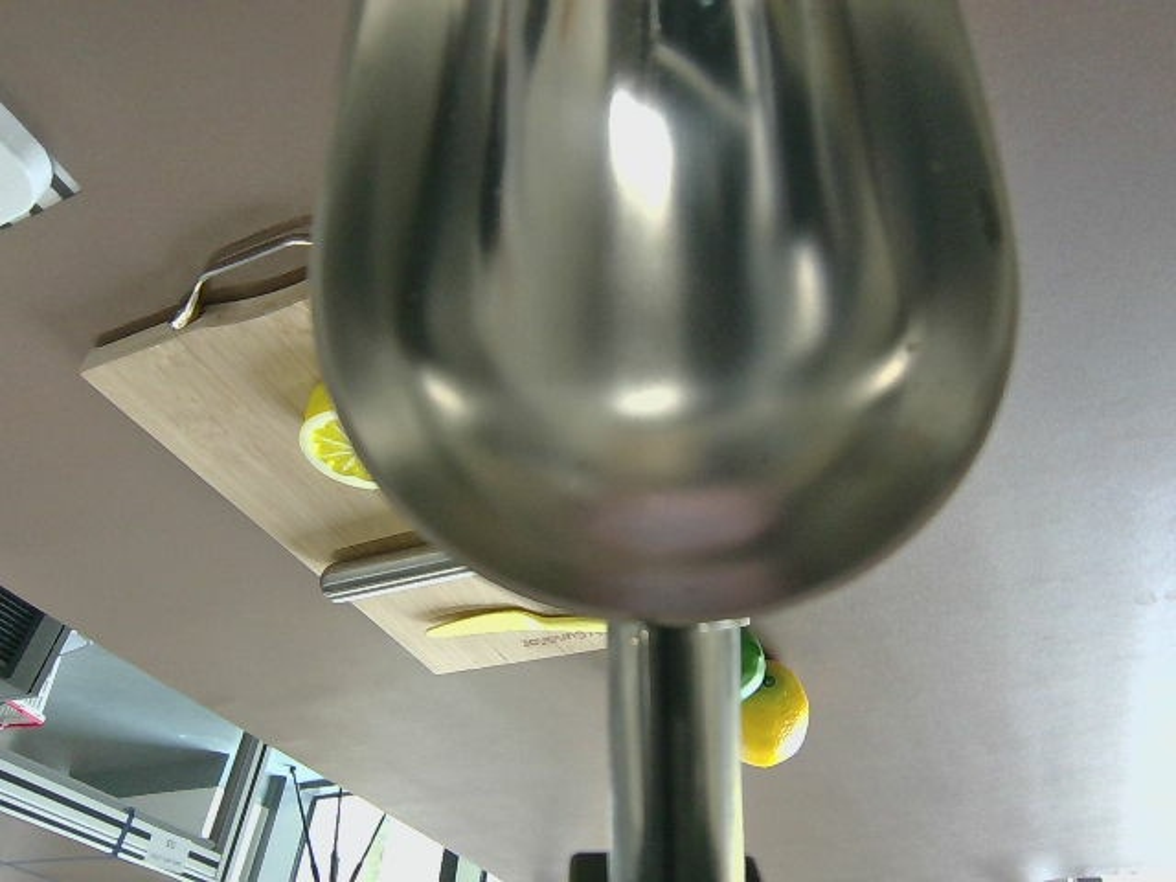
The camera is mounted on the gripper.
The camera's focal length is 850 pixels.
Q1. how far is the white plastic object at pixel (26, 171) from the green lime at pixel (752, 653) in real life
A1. About 18.1 inches

